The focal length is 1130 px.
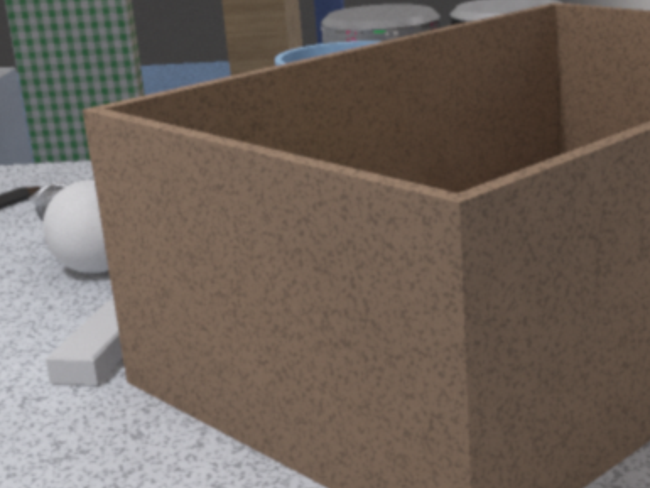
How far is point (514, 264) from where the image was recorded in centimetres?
33.1

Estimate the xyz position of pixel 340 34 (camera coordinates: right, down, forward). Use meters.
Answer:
(0.010, -0.126, 0.683)

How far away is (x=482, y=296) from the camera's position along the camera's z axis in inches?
12.75

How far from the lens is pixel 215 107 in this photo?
487 millimetres

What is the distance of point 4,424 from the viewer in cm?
46.8

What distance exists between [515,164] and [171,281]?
0.261 metres

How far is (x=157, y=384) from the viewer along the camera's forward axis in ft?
1.552

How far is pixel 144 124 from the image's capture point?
1.388ft

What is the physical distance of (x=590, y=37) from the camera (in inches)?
24.18

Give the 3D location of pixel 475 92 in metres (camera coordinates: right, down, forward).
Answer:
(0.080, -0.081, 0.596)

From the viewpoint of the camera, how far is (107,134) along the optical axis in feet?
1.458

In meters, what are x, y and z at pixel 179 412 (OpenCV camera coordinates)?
(-0.059, 0.069, 0.464)

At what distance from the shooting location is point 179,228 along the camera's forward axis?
0.424m
